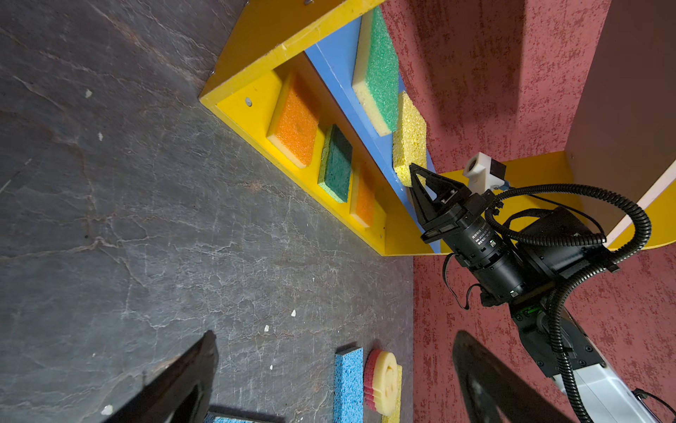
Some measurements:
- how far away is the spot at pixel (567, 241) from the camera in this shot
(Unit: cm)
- approximately 25.2 centimeters
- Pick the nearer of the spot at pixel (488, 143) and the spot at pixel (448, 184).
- the spot at pixel (448, 184)
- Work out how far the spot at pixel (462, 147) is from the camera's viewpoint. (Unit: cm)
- approximately 70.6 centimeters
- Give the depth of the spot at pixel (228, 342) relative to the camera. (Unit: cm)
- approximately 24.4 centimeters
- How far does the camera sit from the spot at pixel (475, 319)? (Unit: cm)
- approximately 75.7 centimeters
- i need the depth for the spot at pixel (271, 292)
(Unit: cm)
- approximately 29.9 centimeters
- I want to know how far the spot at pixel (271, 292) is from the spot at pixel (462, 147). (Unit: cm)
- approximately 66.9 centimeters
